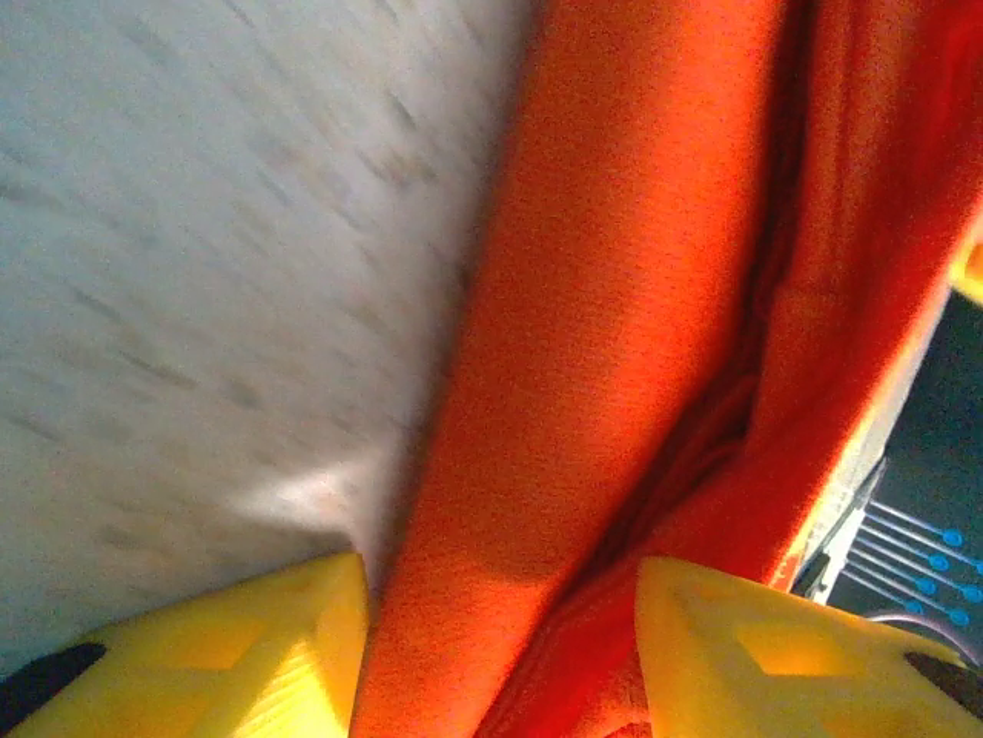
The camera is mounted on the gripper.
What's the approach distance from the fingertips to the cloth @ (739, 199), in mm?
Around 30 millimeters forward.
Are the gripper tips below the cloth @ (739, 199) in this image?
Yes.
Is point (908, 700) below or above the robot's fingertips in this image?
Point (908, 700) appears below the robot's fingertips in the image.
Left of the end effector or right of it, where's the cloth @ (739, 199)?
That's right.
